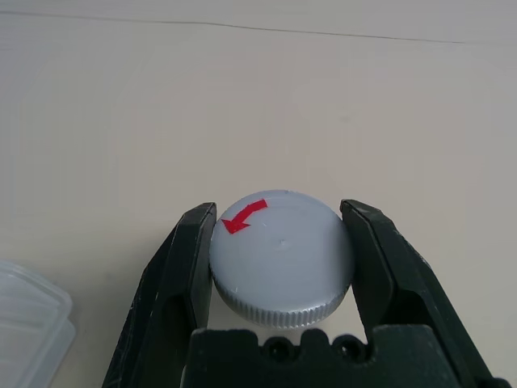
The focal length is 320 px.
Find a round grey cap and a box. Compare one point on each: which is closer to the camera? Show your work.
Round grey cap: pixel (281, 255), depth ≈ 10.6 cm
Box: pixel (28, 323), depth ≈ 14.6 cm
Depths: 10.6 < 14.6
Closer: round grey cap
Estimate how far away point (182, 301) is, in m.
0.08
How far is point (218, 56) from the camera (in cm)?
31.4
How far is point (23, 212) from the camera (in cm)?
18.8
